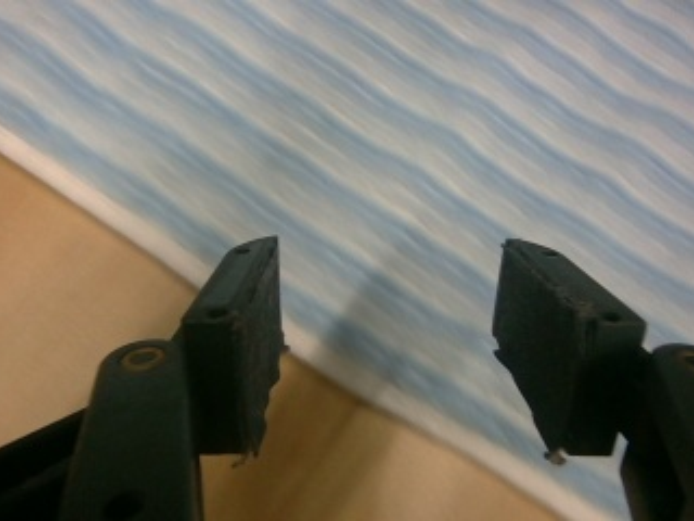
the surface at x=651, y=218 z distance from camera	172 mm
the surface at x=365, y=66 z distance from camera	174 mm
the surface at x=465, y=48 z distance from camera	179 mm
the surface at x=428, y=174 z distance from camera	166 mm
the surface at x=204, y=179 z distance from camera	158 mm
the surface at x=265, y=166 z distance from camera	161 mm
